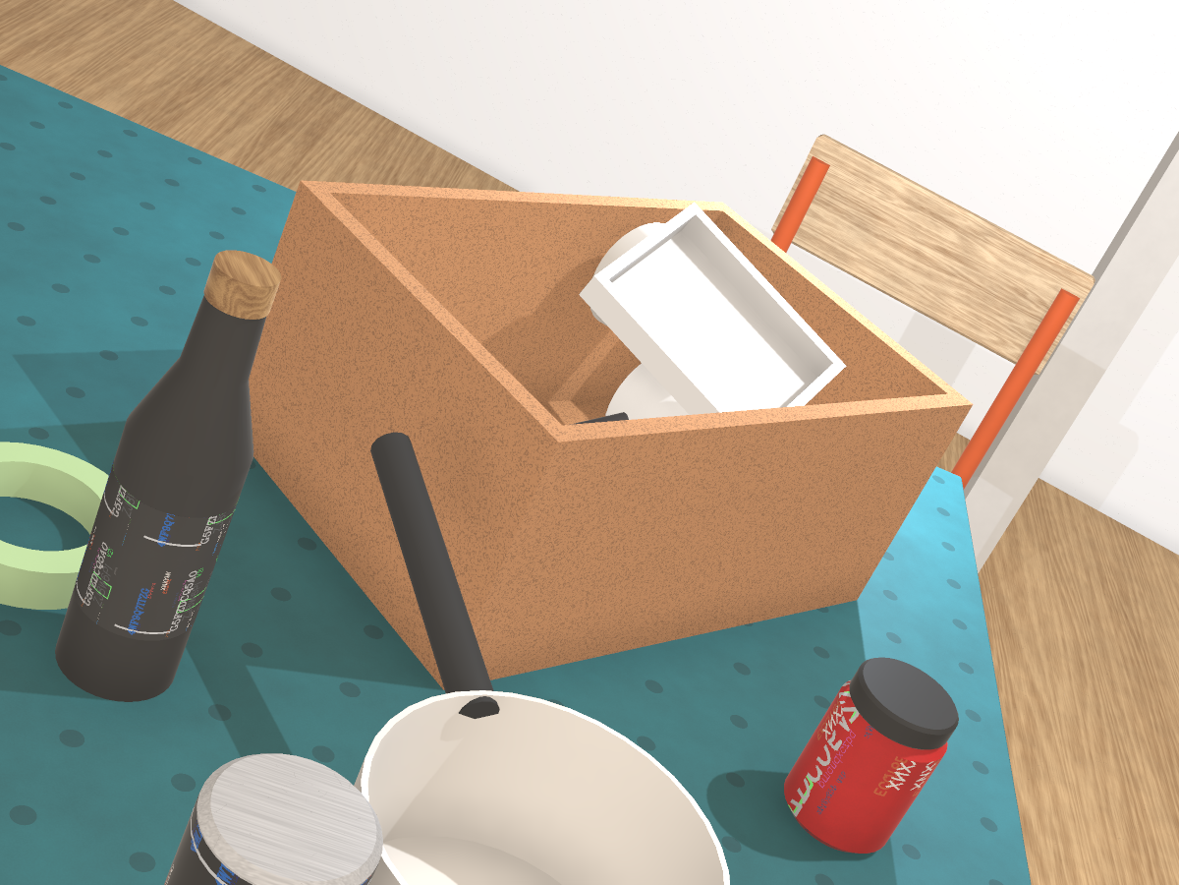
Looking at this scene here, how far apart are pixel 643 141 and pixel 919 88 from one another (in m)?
0.65

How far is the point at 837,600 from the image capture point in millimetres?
1177

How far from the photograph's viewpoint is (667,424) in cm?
91.8

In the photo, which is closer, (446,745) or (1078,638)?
(446,745)

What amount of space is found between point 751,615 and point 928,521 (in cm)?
29.6

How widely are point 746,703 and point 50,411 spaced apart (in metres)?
0.45

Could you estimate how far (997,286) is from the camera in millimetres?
2295

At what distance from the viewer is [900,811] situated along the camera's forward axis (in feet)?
3.07

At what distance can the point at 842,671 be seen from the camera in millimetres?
1111

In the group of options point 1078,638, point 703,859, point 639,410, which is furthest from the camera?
point 1078,638

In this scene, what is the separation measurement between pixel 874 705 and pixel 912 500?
272mm

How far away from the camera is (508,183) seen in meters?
4.09

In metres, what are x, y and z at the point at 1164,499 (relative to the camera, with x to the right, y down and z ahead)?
(1.290, 0.127, 3.793)

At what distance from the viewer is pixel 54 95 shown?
1.37 metres

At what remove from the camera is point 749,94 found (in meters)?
3.81

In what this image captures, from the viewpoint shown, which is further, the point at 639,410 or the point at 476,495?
the point at 639,410

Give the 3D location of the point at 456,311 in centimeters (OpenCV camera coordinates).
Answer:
(-8.9, -8.8, 113.1)
